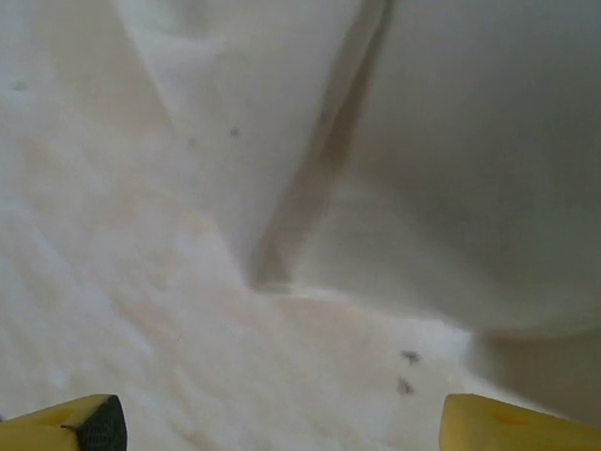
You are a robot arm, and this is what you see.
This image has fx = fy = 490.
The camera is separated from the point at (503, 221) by 3.6 in.
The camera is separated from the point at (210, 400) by 5.8 in.
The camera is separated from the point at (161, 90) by 4.7 in.
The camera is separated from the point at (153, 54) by 4.6 in.
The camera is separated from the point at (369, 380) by 4.6 in.
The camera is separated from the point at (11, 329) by 7.8 in.
